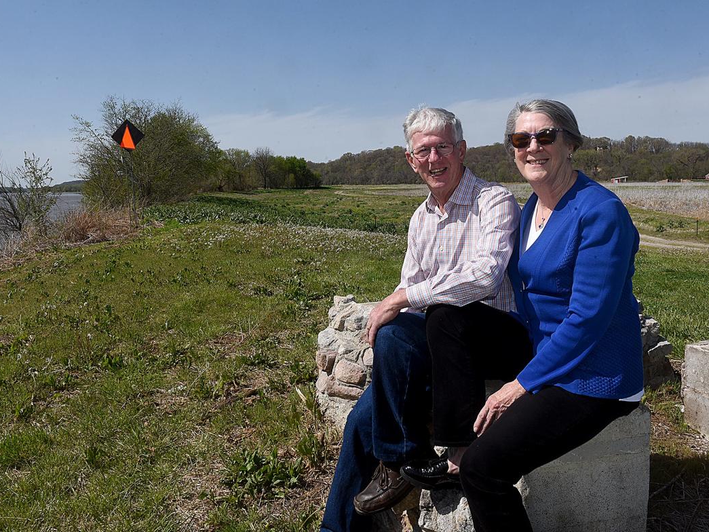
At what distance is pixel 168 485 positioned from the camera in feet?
12.0

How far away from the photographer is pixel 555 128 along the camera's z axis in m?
2.52

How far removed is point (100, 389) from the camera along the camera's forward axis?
531 centimetres

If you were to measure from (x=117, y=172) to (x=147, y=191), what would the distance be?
3.96m

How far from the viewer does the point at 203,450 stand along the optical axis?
4.03 m

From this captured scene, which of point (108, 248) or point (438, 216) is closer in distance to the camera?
point (438, 216)

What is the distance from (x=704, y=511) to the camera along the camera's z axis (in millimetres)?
3160

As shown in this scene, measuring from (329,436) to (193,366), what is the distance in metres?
2.25

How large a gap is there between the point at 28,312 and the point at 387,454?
7667mm

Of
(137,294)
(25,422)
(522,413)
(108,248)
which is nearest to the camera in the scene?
(522,413)

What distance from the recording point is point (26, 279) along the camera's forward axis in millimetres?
11065

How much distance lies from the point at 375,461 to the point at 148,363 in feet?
12.4

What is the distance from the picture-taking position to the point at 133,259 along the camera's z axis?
12033 millimetres

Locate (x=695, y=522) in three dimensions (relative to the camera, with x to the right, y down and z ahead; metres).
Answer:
(1.91, 1.43, 3.08)

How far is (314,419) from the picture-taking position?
4324 mm

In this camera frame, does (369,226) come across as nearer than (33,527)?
No

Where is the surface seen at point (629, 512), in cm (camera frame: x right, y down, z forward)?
(140, 125, 280)

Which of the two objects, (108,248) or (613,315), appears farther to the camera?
(108,248)

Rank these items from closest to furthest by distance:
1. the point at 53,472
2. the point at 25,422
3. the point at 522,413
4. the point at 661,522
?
the point at 522,413 → the point at 661,522 → the point at 53,472 → the point at 25,422

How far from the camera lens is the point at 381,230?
73.4ft

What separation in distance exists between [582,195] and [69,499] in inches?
142

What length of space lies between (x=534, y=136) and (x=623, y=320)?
0.91m

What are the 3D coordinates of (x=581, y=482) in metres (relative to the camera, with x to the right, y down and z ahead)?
(1.11, 1.06, 2.69)
